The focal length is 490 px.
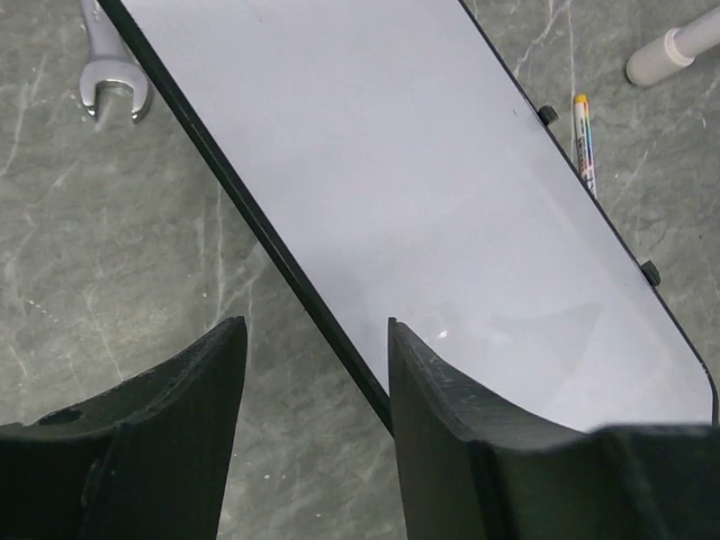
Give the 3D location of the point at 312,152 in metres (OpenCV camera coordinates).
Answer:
(-0.020, -0.048, 0.197)

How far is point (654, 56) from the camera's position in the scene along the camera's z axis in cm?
42.5

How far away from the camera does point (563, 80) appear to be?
435 mm

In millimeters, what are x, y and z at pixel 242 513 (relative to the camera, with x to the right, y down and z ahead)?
(-76, 157, 306)

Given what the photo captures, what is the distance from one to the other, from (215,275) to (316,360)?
3.54 inches

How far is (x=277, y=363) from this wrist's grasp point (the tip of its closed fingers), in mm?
187

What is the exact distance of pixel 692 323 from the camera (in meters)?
0.450

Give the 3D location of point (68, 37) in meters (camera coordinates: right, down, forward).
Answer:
(-0.191, -0.152, 0.305)

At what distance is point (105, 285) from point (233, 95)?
180 mm

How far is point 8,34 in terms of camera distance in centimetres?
29.4

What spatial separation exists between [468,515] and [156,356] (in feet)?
0.918

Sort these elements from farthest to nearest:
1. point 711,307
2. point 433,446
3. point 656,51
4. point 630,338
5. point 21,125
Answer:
point 711,307 > point 656,51 > point 630,338 > point 21,125 > point 433,446

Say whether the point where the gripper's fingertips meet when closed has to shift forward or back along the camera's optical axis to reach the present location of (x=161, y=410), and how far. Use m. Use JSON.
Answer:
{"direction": "back", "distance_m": 0.068}

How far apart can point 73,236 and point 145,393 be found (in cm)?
25.3

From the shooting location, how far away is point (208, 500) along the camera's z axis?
0.109 metres

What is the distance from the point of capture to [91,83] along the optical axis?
302 millimetres

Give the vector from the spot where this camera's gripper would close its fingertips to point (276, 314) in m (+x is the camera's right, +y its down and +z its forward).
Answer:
(-0.044, 0.012, 0.180)

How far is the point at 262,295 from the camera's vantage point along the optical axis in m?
0.327

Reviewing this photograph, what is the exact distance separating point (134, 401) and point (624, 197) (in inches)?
18.14

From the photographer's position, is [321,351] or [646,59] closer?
[321,351]

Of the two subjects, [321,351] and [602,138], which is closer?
[321,351]

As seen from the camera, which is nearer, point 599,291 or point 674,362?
point 599,291

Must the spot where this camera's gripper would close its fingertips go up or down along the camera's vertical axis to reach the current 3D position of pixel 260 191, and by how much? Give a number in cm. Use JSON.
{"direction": "up", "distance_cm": 4.7}

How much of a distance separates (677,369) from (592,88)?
0.825 ft

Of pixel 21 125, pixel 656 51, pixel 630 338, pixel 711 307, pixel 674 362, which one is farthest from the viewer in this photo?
pixel 711 307

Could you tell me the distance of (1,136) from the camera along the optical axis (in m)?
0.286

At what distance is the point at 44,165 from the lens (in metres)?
0.292
